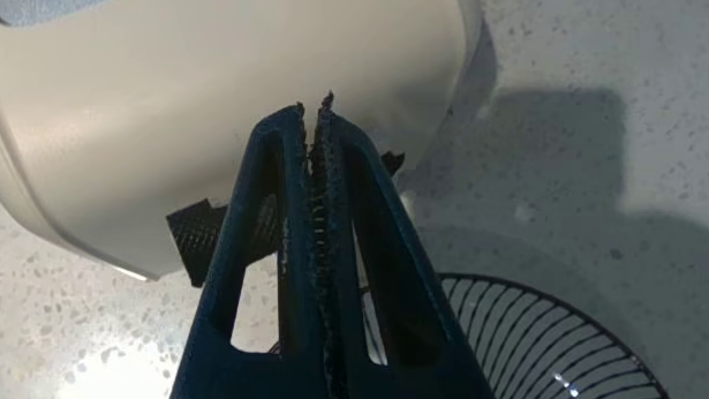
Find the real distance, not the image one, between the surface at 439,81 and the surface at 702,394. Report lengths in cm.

Approx. 22.7 centimetres.

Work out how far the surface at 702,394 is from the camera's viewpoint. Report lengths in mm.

Approx. 333 millimetres.

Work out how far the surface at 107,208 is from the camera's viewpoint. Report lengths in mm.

Approx. 164 millimetres.

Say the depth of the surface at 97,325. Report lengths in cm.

Approx. 31.1 centimetres.

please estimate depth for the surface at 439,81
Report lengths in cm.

Approx. 17.4 centimetres.

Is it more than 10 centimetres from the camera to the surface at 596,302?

Yes.

